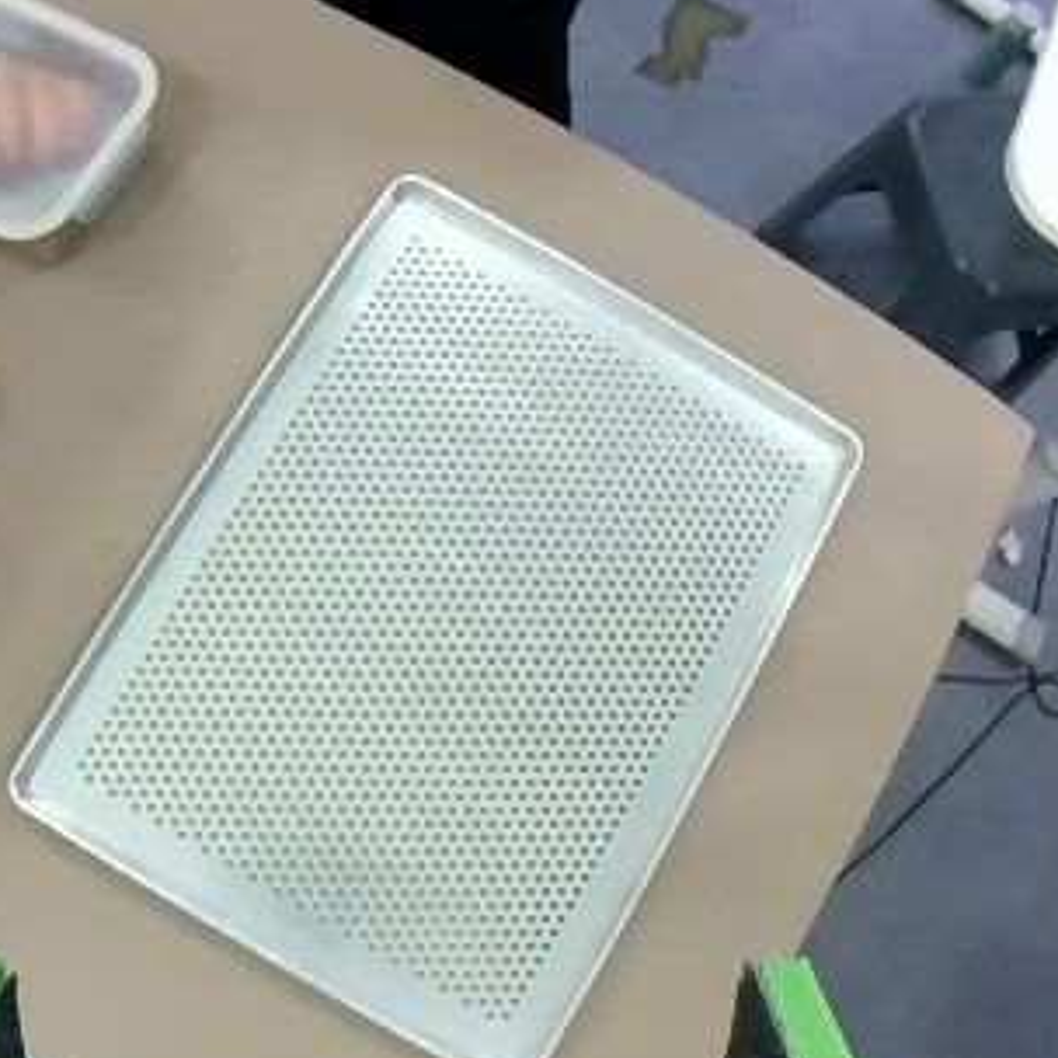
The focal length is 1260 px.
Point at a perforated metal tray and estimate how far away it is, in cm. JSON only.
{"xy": [457, 628], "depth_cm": 65.2}
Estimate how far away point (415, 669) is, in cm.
64.8
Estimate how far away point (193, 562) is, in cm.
65.0
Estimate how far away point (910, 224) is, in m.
1.27
